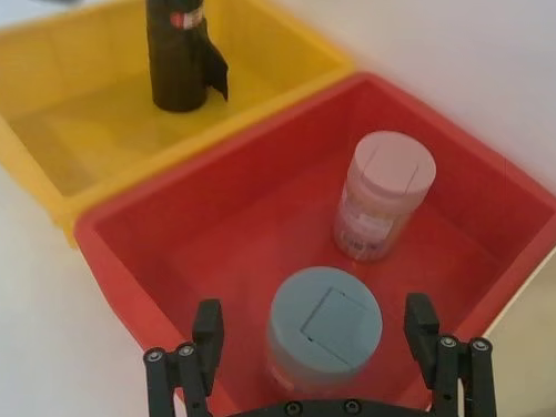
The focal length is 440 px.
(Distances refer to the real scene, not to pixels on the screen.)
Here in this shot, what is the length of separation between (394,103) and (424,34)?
0.054 metres

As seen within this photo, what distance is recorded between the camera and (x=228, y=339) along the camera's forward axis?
264mm

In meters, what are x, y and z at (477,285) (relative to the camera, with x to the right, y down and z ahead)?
(0.140, 0.054, 0.298)

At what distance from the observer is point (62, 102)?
36.8 centimetres

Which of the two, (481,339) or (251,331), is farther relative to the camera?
(251,331)

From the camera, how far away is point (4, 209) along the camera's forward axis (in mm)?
301

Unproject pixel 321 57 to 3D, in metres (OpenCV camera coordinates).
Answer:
(0.035, -0.122, 0.350)

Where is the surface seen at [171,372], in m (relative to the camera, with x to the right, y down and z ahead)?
(-0.035, 0.055, 0.146)

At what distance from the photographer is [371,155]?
10.07 inches

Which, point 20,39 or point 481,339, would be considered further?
point 20,39

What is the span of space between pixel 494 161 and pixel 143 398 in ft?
0.863

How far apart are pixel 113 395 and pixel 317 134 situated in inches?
8.50

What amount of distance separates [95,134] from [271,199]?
0.494 ft

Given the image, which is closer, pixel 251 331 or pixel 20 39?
pixel 251 331

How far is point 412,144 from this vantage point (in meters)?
0.263

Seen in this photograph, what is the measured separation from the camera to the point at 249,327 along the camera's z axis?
269 millimetres

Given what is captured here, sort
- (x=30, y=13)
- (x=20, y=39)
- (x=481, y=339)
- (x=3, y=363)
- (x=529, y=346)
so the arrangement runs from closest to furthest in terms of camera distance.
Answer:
(x=481, y=339)
(x=3, y=363)
(x=529, y=346)
(x=20, y=39)
(x=30, y=13)

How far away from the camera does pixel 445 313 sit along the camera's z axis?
28.2cm

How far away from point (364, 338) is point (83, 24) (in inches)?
12.39

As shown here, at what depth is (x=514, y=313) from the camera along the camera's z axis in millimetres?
287

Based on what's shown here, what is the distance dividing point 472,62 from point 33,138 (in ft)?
1.081

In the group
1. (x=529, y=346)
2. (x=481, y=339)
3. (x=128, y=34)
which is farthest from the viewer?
(x=128, y=34)

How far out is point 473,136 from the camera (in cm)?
31.9
